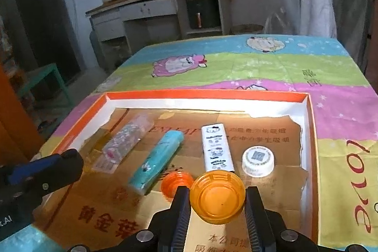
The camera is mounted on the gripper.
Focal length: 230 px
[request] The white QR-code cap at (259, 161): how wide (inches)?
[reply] 1.2 in.
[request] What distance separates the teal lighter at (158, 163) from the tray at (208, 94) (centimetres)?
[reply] 11.3 cm.
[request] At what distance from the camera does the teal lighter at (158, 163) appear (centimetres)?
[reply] 21.7 cm.
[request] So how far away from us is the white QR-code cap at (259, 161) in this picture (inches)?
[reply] 7.9 in.
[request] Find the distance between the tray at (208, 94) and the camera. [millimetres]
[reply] 280 mm.
